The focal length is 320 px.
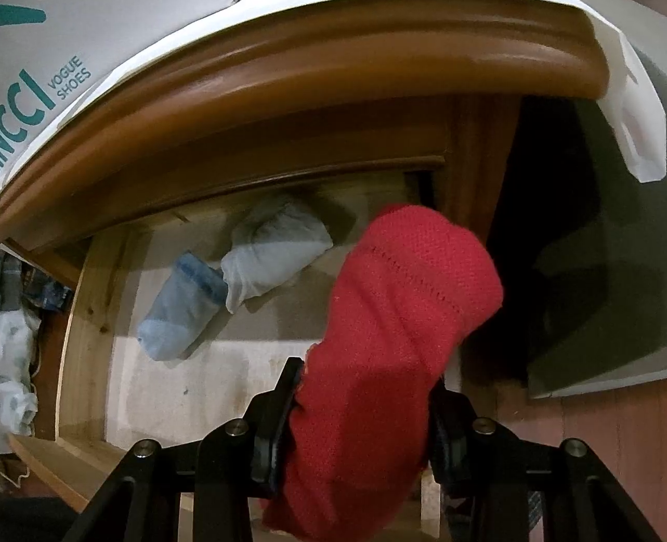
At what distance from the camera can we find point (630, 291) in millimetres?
129

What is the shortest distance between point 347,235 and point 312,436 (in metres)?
0.225

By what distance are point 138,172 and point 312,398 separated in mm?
137

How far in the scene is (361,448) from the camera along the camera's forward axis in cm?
7.6

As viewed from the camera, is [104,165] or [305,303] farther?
[305,303]

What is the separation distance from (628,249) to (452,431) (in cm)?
16.2

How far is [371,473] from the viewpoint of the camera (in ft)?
0.243

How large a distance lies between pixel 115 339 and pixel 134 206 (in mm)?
238

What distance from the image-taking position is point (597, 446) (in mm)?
304

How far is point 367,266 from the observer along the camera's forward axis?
9.8 centimetres

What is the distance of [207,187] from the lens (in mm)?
151

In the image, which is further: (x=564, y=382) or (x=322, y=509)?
(x=564, y=382)

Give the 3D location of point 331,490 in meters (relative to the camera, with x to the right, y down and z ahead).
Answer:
(-0.002, 0.058, 0.071)

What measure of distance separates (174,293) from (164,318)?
0.079 ft

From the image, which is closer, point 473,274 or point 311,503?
point 311,503

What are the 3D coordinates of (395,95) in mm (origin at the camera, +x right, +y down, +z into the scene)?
(14, -43, 69)

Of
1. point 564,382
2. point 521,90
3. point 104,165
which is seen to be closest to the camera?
point 521,90

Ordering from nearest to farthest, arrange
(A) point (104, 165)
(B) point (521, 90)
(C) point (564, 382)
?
(B) point (521, 90) → (A) point (104, 165) → (C) point (564, 382)

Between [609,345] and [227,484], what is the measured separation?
0.229 m

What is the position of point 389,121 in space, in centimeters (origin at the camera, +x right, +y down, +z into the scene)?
(2.0, -5.6, 11.0)

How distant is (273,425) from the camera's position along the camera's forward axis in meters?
0.080

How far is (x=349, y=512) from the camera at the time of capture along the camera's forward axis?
0.071 meters

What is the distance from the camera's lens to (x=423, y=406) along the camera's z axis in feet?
0.275
